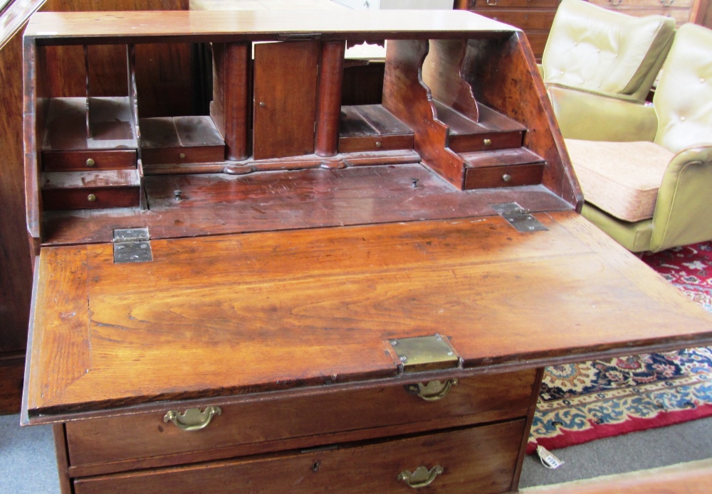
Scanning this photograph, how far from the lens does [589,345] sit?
3.79 ft

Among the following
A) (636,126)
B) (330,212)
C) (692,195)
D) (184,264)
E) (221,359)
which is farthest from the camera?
(636,126)

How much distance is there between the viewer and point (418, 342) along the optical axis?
1.12 m

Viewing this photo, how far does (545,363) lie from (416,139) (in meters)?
0.90

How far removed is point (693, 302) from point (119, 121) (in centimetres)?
127

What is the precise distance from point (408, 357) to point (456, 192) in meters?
0.71

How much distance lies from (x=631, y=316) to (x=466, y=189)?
0.59 metres

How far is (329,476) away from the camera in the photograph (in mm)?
1358

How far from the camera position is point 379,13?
6.17 ft

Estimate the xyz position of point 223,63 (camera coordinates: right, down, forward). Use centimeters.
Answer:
(-31, -43, 164)

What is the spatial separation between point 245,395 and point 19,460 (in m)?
1.21

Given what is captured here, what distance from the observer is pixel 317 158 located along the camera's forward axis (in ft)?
5.88

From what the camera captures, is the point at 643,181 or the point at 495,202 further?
the point at 643,181

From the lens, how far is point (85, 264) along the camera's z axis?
1.27 meters

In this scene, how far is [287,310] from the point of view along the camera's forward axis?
1177 mm

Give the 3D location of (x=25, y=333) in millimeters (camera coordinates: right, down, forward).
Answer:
(-918, 241, 1966)

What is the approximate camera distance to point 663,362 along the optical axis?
2.40m

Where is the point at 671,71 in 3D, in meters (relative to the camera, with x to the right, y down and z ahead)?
(1.42, -0.79, 3.19)

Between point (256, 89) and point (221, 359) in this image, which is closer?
point (221, 359)

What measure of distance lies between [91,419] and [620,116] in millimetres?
2843

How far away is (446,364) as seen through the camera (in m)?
1.09

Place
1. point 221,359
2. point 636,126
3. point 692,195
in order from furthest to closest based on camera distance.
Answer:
point 636,126
point 692,195
point 221,359

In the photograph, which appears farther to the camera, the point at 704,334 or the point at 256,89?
the point at 256,89
